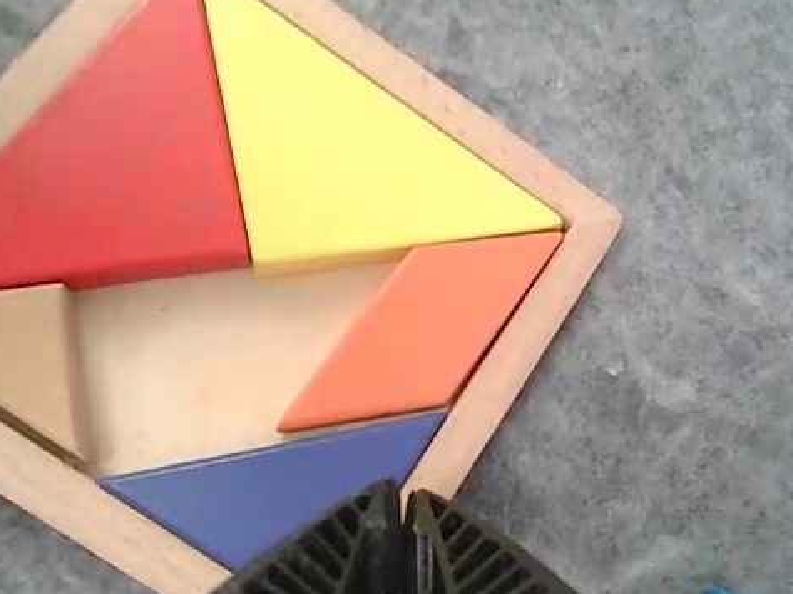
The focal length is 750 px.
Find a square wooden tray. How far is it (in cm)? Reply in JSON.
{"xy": [588, 261], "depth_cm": 17.2}
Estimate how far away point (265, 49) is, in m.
0.162
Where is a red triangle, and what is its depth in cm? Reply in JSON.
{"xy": [94, 169], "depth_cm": 15.0}
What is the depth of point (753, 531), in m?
0.180
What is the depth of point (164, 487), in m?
0.145
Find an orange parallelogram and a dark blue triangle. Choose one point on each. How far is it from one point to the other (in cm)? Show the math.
Orange parallelogram: pixel (420, 328), depth ≈ 16.0 cm
Dark blue triangle: pixel (270, 496), depth ≈ 14.9 cm
Offset in the image plane ≈ 4.5 cm
Depth offset = 16.0 - 14.9 = 1.1 cm
Distance = sqrt(offset in the image plane^2 + depth offset^2) = sqrt(4.5^2 + 1.1^2) = 4.6 cm
